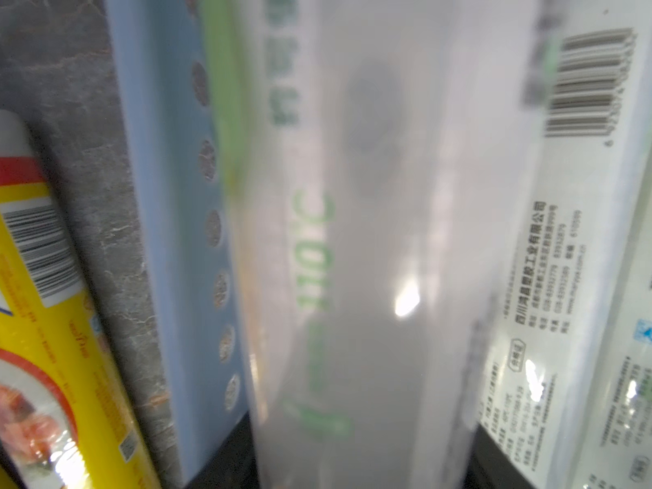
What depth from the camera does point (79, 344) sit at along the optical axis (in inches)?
5.15

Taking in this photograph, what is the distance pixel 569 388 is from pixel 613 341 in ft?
0.081

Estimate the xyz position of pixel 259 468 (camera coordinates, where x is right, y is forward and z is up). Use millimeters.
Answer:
(-16, 69, -51)

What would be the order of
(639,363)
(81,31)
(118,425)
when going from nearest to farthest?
1. (639,363)
2. (81,31)
3. (118,425)

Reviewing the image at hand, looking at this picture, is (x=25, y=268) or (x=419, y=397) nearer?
(x=419, y=397)

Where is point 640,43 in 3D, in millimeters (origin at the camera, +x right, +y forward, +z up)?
(98, 76, 59)

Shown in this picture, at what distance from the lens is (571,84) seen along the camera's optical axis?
0.073 meters

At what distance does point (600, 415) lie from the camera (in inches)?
4.24

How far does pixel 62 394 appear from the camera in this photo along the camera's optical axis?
126 millimetres

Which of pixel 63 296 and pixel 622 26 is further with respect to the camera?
pixel 63 296

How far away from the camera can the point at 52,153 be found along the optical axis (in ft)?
0.436

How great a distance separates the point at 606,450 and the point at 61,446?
0.236 metres

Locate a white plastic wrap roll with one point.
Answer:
(359, 254)

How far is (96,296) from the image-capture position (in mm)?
151

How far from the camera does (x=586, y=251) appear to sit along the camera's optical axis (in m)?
0.087

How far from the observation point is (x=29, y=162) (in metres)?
0.122

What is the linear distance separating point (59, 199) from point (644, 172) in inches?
9.35

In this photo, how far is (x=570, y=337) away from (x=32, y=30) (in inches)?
9.50
